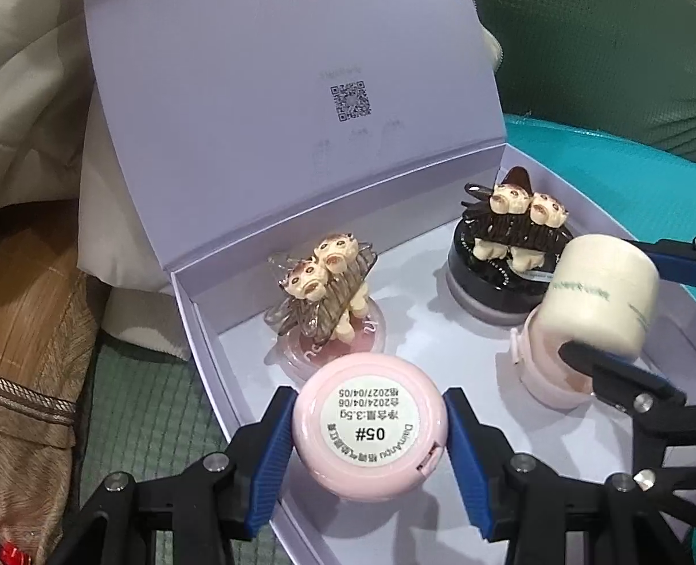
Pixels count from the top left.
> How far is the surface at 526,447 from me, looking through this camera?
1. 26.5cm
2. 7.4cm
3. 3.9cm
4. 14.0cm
4
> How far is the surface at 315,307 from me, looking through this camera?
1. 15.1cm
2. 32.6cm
1
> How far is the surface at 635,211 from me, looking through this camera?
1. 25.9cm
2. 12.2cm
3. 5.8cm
1
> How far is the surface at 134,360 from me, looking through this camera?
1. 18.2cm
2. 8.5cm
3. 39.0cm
1
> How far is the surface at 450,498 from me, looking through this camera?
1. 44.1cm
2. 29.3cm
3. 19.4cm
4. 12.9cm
4
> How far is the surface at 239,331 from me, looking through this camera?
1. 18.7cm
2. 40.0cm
1
